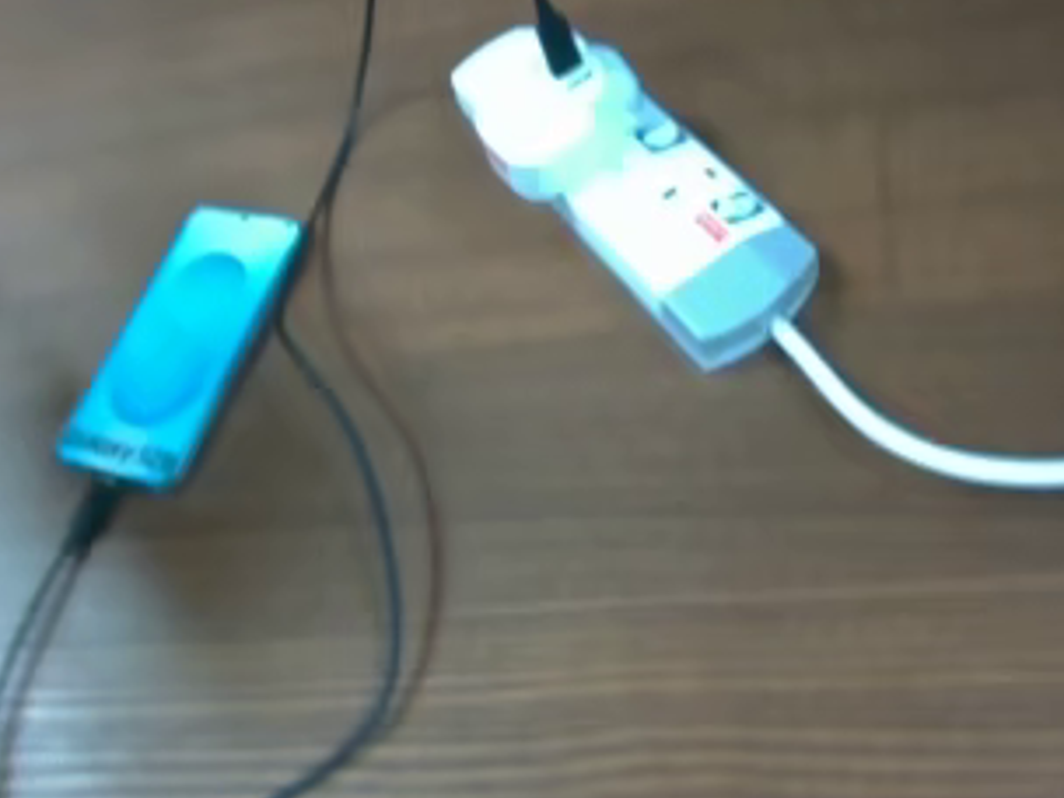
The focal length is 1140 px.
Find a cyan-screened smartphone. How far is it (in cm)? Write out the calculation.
Pixel: (145, 418)
Edges: (112, 479), (252, 212)
Apparent size = √((252 - 112)² + (479 - 212)²) = 301 px
Actual size ≈ 14.5 cm
Depth = focal length × actual size / apparent size = 1140 × 14.5 / 301 = 54.9 cm
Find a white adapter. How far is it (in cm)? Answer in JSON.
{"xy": [715, 260], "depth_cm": 46.2}
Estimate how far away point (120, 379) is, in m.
0.522
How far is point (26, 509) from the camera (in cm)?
50.5
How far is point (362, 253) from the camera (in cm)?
54.0
